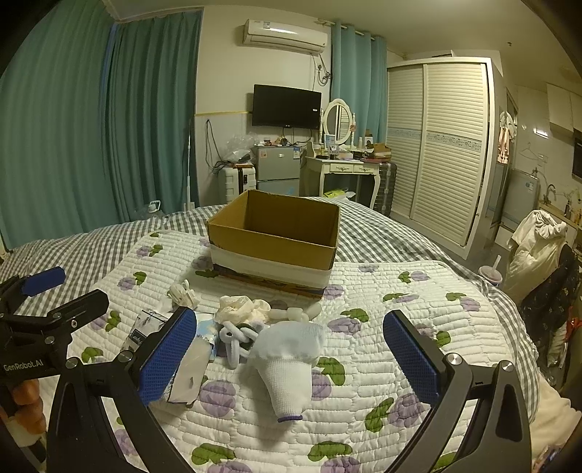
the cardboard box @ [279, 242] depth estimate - 33.8 centimetres
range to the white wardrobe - 163.2 centimetres
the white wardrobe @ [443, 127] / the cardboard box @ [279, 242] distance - 233.1 centimetres
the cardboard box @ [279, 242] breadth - 20.9 centimetres
